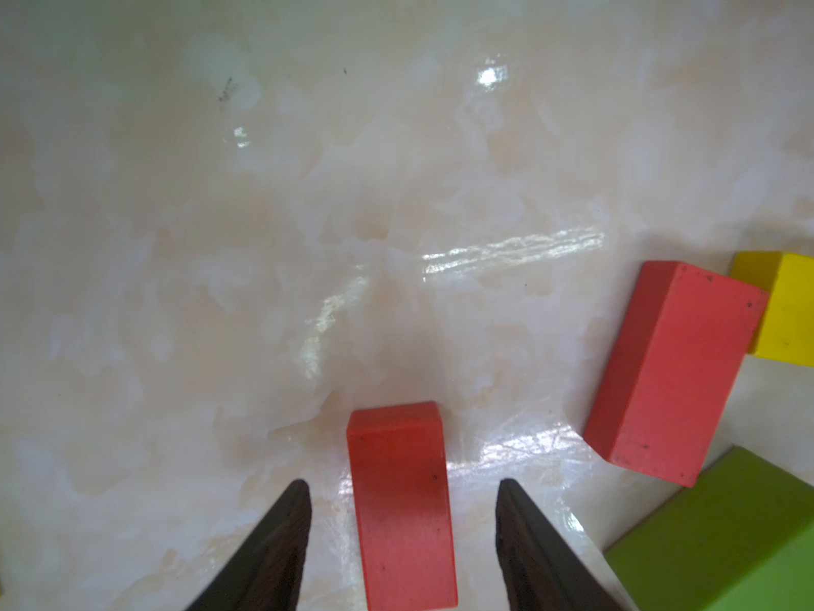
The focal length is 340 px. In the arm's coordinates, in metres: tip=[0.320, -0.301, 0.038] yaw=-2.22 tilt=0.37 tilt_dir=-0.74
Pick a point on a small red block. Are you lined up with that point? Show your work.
Small red block: at (400, 505)
Spot straight below the gripper: (406, 473)
Gap right in the image ≈ -0.002 m
Gap up in the image ≈ -0.010 m
Image right, in the arm's axes = (cos(yaw), sin(yaw)) = (cos(-2.22), sin(-2.22)) = (-0.605, -0.797)
Image up, in the arm's axes = (-sin(yaw), cos(yaw)) = (0.797, -0.605)
Move = gap right × image right + gap up × image up = -0.002 × (-0.605, -0.797) + (-0.010) × (0.797, -0.605) = (-0.007, 0.008) m
Target = tip + move = (0.320, -0.301) + (-0.007, 0.008) = (0.313, -0.293) m
Distance to move = √((-0.007)² + 0.008²) = 0.011 m
Lined up (within 0.02 m)? 0.011 < 0.02, so yes
